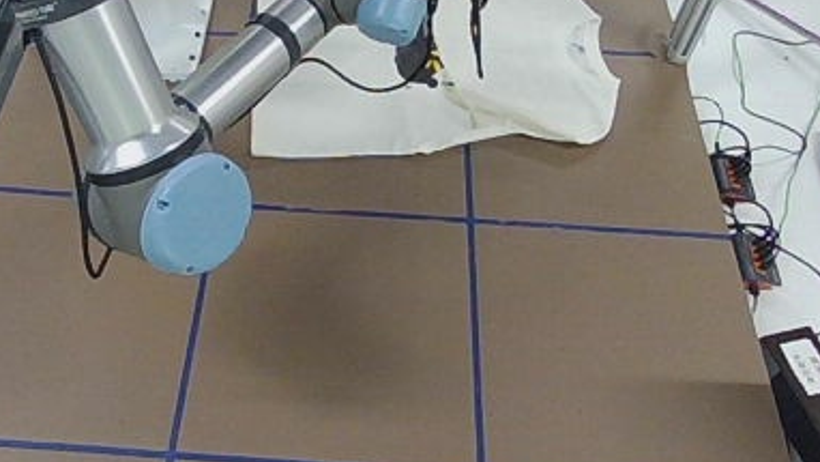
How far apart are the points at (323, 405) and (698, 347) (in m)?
0.536
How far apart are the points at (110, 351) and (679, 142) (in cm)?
97.6
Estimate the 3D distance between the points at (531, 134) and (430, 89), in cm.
19.7
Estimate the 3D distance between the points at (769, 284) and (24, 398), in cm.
115.4
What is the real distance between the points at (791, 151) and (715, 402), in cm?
63.6
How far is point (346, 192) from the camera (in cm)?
127.0
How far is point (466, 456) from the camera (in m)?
1.023
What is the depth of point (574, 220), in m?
1.239
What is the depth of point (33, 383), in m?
1.080
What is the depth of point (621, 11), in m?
1.525
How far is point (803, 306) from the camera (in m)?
1.269
